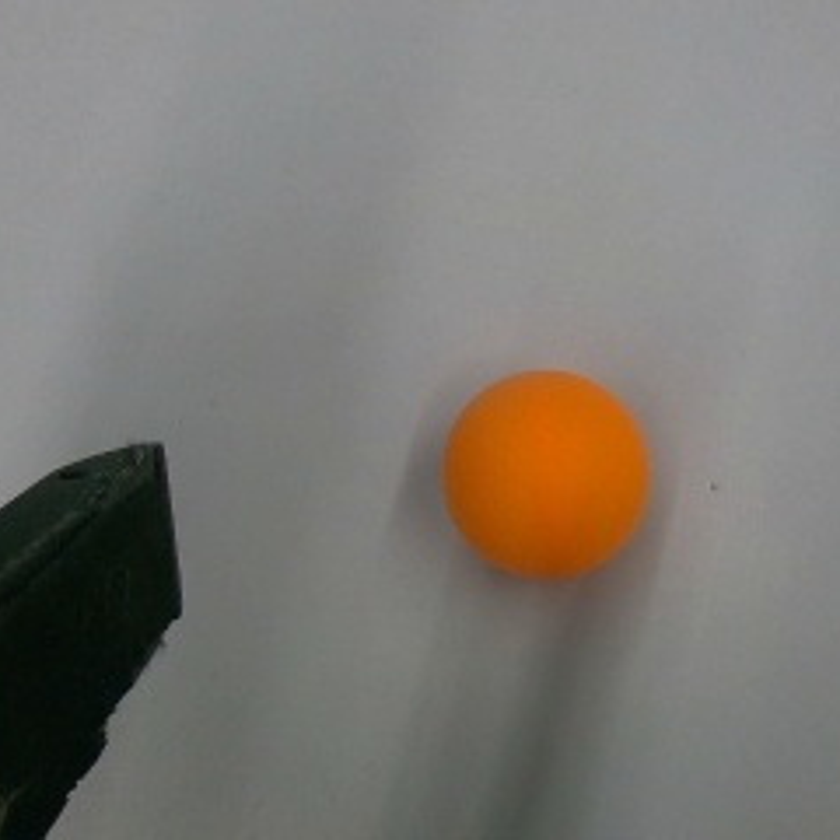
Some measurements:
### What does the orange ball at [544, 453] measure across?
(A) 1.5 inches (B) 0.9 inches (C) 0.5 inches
(A) 1.5 inches

